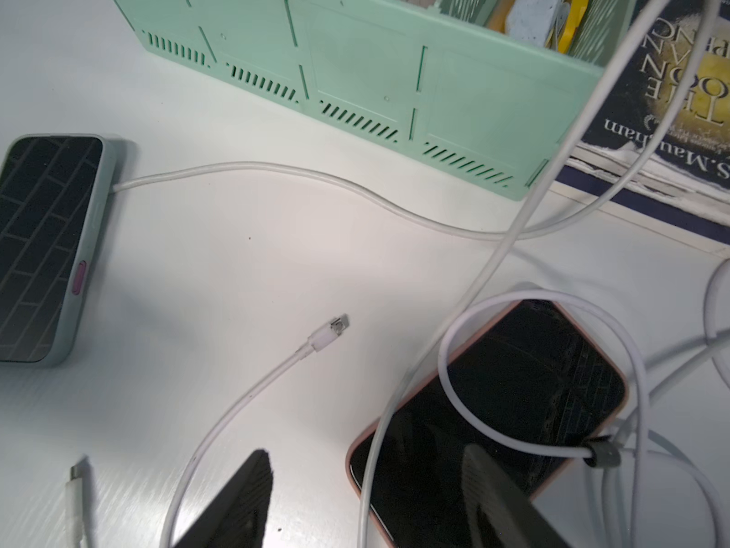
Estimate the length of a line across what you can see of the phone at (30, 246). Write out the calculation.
Real size ~ 14.9 cm
Edges: (3, 364), (57, 134)
Size in the image = sqrt((57 - 3)**2 + (364 - 134)**2) = 236 px
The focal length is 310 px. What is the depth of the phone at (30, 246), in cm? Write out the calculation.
Depth = focal length * real size / size in the image = 310 * 14.9 / 236 = 19.6 cm
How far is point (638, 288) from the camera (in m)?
0.193
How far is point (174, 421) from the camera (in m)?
0.182
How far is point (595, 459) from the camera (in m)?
0.154
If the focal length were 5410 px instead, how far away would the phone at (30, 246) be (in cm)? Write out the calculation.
Depth = focal length * real size / size in the image = 5410 * 14.9 / 236 = 341.6 cm
